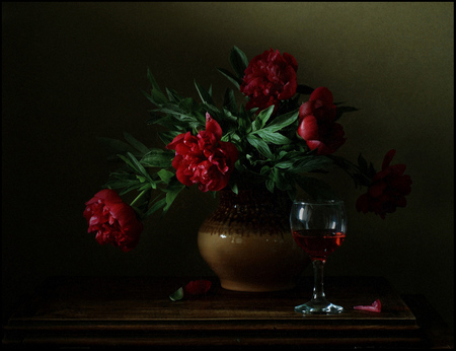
The longest side of the bouquet of red peonies is approximately 47 cm.
The longest side of the wine glass foot is approximately 7 cm.
The longest side of the wine glass is approximately 16 cm.
